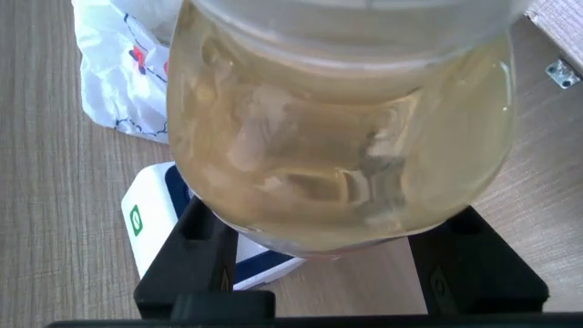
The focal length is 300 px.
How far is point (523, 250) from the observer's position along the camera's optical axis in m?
0.341

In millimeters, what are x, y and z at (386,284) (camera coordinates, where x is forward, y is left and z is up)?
(331, -109, -136)

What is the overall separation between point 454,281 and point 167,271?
69 millimetres

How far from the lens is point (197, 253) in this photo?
0.243ft

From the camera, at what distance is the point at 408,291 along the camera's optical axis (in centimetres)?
34.5

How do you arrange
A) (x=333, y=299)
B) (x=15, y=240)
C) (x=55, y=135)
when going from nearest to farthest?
1. (x=15, y=240)
2. (x=55, y=135)
3. (x=333, y=299)

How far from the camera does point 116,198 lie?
0.706ft

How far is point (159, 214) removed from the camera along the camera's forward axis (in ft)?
0.574

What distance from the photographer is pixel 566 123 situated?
1.026ft

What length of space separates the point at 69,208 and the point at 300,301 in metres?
0.190

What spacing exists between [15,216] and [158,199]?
8.7 cm

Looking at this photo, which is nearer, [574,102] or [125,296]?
[125,296]

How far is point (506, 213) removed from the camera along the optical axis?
1.159 ft

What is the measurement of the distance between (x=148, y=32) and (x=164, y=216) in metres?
0.148

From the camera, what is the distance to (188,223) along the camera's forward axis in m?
0.083

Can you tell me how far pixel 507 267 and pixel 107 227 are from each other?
0.727 feet

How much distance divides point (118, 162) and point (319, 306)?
0.209 meters

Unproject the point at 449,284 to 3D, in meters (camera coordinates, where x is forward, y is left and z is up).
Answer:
(0.074, -0.040, -0.031)

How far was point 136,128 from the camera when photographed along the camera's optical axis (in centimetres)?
24.2

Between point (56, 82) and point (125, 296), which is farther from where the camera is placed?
point (56, 82)

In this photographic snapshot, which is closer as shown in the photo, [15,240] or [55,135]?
[15,240]

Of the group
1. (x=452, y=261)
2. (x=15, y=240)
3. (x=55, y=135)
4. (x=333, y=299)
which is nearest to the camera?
(x=452, y=261)

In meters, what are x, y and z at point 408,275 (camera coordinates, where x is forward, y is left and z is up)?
(0.362, -0.146, -0.138)
